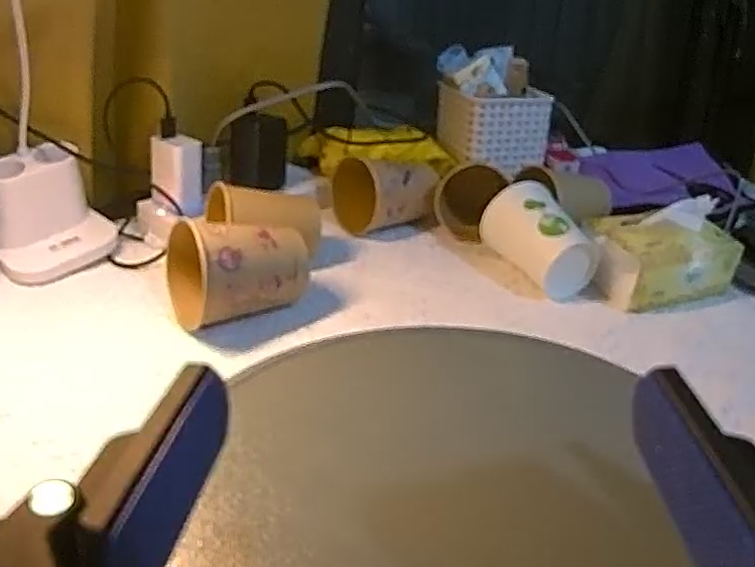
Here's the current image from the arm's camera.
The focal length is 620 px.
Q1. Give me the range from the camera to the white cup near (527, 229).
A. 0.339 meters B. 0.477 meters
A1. B

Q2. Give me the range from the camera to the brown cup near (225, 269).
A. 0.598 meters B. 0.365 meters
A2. B

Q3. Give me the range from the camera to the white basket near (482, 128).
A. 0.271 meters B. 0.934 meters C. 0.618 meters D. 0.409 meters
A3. C

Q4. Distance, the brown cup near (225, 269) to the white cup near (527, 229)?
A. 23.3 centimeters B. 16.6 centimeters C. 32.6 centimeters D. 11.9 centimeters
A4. A

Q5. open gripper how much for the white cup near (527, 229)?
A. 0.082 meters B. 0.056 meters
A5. B

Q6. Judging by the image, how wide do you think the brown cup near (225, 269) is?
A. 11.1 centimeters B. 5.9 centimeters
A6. B

